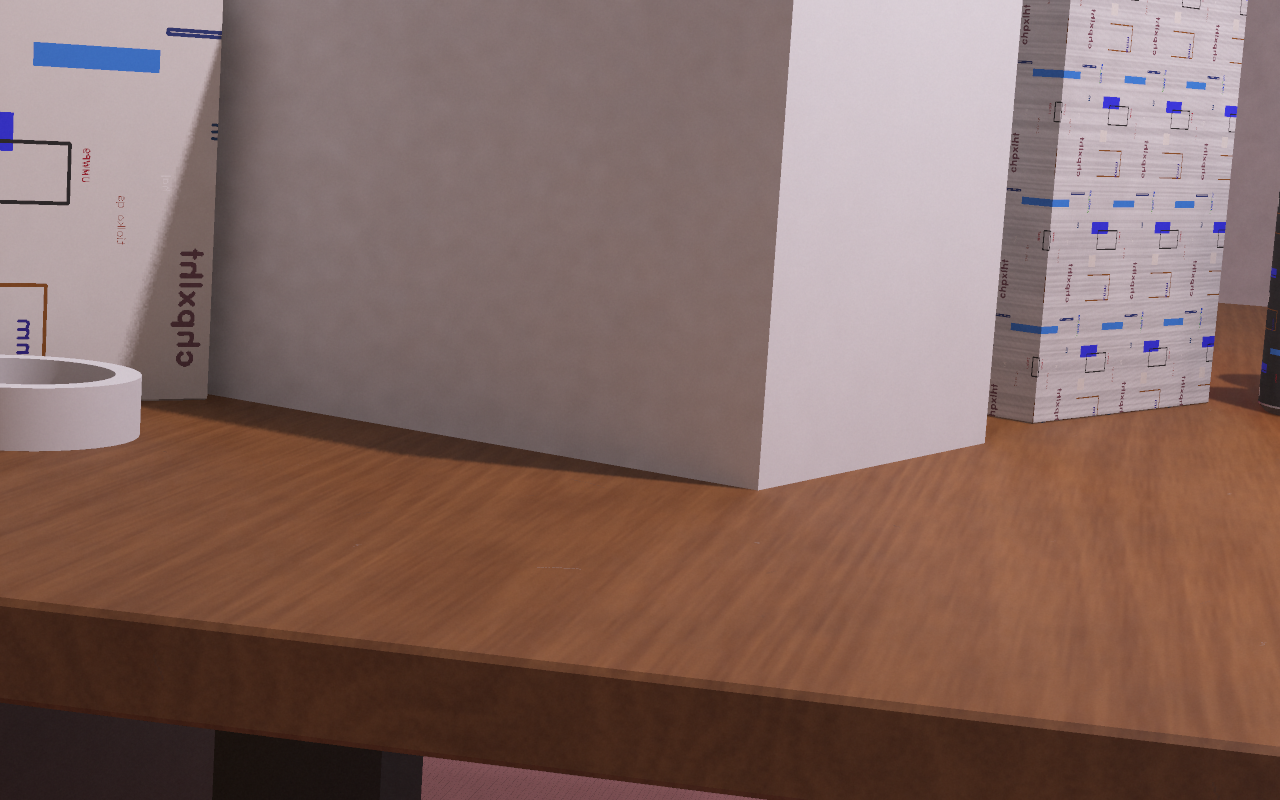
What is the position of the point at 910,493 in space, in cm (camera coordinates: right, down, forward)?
(10.6, 3.7, 91.6)

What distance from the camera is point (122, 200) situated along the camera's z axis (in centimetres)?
100.6

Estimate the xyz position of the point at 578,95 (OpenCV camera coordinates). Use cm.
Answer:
(-2.5, -12.2, 93.3)

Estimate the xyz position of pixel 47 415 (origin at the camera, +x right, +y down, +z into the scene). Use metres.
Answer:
(-0.223, 0.006, 0.882)

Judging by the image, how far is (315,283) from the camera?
1019 millimetres

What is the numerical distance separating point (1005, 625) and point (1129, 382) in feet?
1.749

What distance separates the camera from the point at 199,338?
103.5cm

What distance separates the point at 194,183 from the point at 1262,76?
10.743 feet

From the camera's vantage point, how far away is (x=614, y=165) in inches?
36.46

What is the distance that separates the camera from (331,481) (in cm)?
86.0

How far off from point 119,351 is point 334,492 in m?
0.219

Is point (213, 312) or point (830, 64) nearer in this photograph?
point (830, 64)

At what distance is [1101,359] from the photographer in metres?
1.178

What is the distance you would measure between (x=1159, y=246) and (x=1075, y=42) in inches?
5.48

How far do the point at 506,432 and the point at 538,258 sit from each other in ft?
0.243

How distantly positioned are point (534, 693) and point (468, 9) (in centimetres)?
42.0

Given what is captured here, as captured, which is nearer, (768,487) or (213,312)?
(768,487)

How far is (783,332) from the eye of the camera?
90.1cm

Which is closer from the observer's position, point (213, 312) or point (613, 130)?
point (613, 130)

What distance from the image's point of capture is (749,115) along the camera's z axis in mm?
890

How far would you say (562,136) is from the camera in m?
0.939
